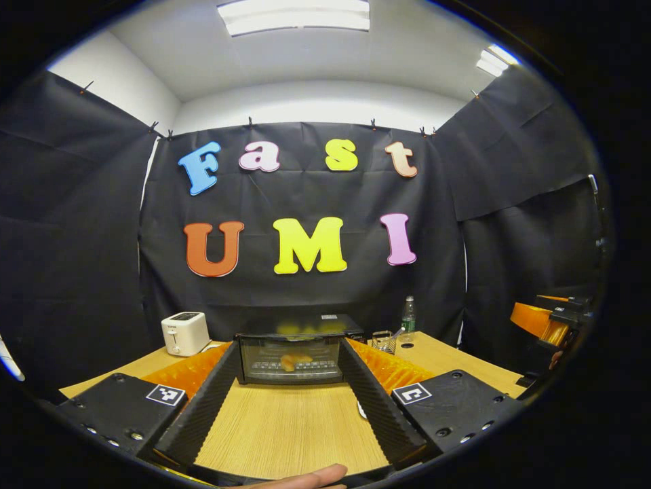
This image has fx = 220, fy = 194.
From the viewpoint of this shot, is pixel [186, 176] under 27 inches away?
No.
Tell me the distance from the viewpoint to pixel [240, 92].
149.0 centimeters.
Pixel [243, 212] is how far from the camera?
95.7 centimeters.
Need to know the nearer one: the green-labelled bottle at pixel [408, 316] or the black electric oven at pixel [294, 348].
The black electric oven.
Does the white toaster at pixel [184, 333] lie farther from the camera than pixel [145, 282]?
No.
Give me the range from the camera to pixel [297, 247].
95.3 centimeters.
